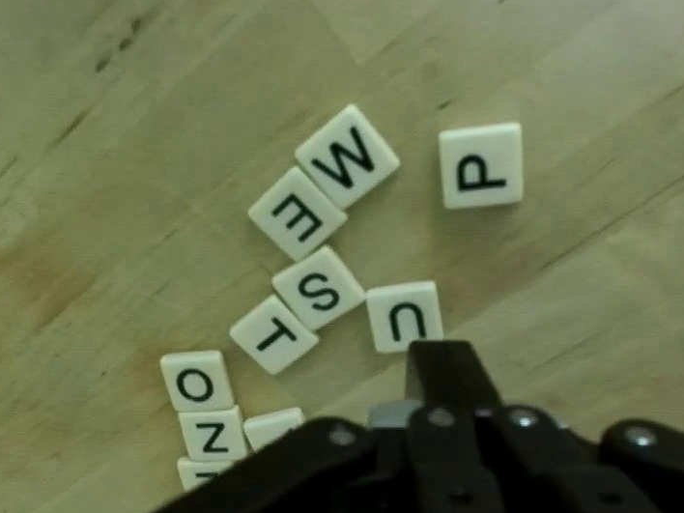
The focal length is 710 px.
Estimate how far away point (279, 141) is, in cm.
17.4
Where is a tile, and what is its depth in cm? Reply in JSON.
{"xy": [348, 158], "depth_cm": 17.0}
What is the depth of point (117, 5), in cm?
16.3
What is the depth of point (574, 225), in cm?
17.6
